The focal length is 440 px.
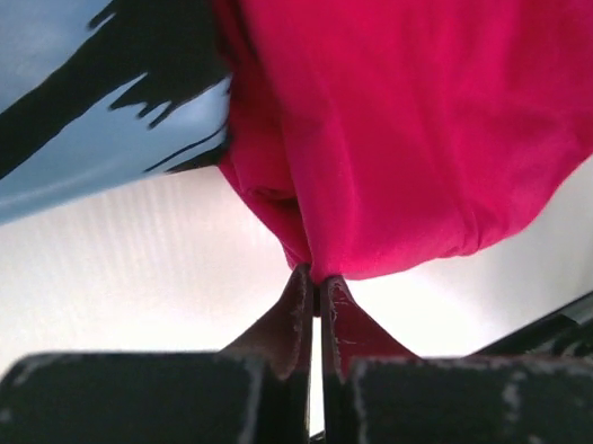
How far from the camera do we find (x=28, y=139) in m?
0.124

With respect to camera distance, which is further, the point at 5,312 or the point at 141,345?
the point at 141,345

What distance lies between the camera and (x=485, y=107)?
22.2 cm

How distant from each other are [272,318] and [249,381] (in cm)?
6.1

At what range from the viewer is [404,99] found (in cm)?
19.3

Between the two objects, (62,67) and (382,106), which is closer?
(62,67)

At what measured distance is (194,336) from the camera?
22.1cm

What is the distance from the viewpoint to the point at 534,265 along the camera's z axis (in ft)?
1.174

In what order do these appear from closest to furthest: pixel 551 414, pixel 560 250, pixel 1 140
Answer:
1. pixel 551 414
2. pixel 1 140
3. pixel 560 250

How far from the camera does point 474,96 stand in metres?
0.216

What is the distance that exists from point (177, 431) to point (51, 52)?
127 millimetres

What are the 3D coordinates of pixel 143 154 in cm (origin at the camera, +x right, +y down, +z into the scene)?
(-4.9, -2.2, 14.4)

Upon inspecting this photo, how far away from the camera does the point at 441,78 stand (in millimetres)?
202

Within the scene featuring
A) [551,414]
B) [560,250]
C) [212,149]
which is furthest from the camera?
[560,250]

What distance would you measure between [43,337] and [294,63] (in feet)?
0.494

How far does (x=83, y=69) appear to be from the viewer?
4.95 inches

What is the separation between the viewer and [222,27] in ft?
0.490

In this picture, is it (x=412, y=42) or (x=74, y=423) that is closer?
(x=74, y=423)

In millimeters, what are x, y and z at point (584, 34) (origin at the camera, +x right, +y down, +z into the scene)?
(146, -95, 209)

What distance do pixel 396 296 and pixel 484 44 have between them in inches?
6.47

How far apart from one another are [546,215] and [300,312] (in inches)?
12.21

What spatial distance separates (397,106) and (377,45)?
27 mm

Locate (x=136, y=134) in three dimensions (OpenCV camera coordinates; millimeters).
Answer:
(-49, -27, 137)
